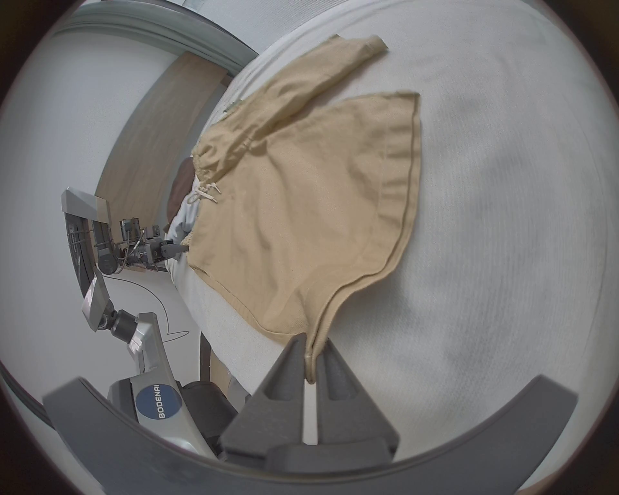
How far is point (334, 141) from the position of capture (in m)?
0.14

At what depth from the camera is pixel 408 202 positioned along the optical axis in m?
0.10

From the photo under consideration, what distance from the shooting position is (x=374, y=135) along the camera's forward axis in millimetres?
115

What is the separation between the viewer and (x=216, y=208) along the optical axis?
0.29 m

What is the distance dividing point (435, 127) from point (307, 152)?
0.397 ft

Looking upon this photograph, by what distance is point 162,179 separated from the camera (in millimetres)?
710

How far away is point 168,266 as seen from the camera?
2.140 ft

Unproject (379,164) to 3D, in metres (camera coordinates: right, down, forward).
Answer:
(0.052, -0.061, 0.109)

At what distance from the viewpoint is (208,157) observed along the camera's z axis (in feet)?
1.11

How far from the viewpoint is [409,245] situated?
0.10 meters

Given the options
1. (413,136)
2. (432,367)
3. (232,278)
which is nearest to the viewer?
(432,367)

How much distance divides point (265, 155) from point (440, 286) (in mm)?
247

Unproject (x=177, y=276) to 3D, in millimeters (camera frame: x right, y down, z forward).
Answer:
(-449, 95, 480)

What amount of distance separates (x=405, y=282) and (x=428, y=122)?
121 millimetres

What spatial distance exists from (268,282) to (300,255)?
0.05 metres

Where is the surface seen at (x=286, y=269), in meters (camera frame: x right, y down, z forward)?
(-0.020, 0.019, 0.148)

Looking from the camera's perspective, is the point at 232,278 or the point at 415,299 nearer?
the point at 415,299

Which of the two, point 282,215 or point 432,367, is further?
point 282,215

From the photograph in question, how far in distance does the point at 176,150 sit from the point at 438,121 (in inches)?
46.98

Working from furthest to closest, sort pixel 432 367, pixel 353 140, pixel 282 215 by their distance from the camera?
pixel 282 215, pixel 353 140, pixel 432 367

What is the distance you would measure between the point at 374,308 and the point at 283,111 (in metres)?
0.25

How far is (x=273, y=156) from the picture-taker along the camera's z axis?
7.66 inches
